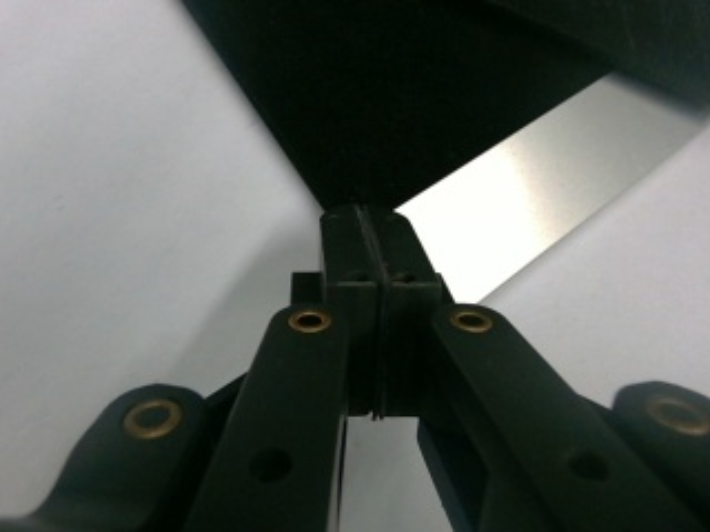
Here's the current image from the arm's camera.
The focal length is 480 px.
**Question:** Point (x=134, y=123) — depth? Use centimeters. Tell me briefly.
**Answer:** Close to 10.7 centimeters.

**Question:** Is it more than 11 centimeters from the camera to point (x=453, y=457)? (yes/no)
**Answer:** No

**Question:** How far is point (x=367, y=382) from where the picture was taken? Use centimeters. Tell me briefly.
**Answer:** About 8.3 centimeters from the camera.

